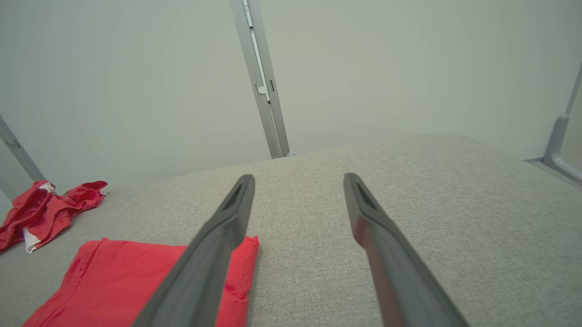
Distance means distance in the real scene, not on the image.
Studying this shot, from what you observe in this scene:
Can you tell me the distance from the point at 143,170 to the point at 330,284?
2.711ft

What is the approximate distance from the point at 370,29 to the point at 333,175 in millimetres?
465

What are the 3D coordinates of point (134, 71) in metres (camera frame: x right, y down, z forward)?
(-0.462, -0.273, 0.653)

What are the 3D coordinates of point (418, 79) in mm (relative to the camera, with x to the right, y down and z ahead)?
(381, -248, 653)

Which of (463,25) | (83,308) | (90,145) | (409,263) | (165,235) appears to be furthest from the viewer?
(90,145)

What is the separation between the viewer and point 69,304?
218mm

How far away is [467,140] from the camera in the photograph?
0.42 metres

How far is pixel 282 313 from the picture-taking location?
0.20m

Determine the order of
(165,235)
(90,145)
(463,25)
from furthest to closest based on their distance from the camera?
(90,145)
(463,25)
(165,235)

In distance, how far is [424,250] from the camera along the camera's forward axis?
0.23m

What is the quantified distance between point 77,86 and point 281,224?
0.82 metres

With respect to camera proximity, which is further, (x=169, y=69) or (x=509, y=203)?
(x=169, y=69)

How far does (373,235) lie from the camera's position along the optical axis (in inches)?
2.98

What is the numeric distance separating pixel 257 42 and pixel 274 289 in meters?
0.62

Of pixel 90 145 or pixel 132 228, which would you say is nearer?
pixel 132 228

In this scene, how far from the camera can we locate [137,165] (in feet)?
2.62

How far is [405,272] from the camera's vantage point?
0.202ft

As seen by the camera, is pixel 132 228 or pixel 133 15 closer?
pixel 132 228

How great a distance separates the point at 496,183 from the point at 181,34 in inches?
30.25

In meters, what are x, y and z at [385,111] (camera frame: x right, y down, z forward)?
(0.301, -0.162, 0.701)

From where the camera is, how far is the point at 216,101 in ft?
2.28

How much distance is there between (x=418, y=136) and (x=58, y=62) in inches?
40.01

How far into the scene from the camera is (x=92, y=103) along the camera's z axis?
698 millimetres
